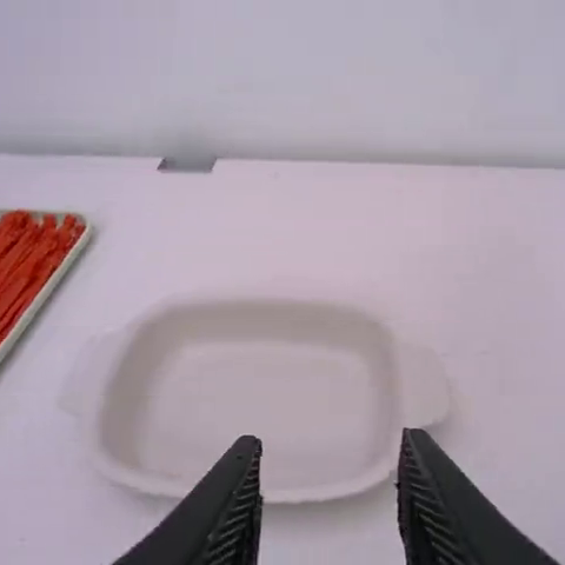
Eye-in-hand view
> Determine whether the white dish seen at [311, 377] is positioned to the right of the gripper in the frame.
No
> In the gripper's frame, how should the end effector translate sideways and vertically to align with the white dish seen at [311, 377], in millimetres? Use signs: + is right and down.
[-15, 128]
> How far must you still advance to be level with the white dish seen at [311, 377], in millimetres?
199
